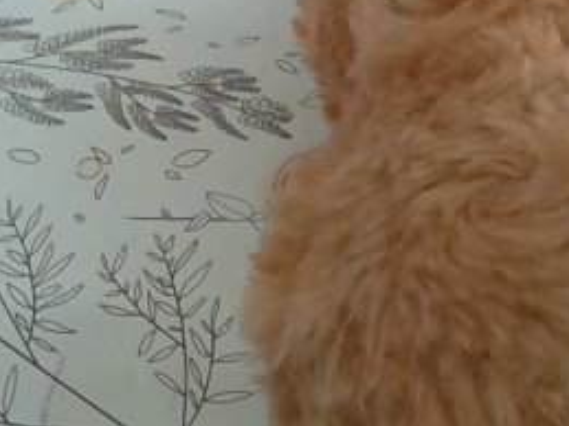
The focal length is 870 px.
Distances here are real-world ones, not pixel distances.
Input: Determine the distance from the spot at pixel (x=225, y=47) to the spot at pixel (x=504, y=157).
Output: I get 15.2 cm.
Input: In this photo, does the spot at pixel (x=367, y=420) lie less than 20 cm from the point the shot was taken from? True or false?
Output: true
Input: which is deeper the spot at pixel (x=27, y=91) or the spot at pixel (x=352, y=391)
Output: The spot at pixel (x=27, y=91) is more distant.
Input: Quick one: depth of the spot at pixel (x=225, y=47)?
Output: It's 22.7 cm away.
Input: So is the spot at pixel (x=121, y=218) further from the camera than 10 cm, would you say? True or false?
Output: true
